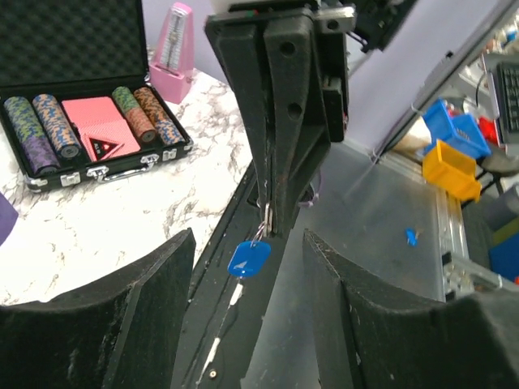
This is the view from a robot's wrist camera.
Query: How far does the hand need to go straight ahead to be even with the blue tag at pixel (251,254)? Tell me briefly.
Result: Looks like 0.8in.
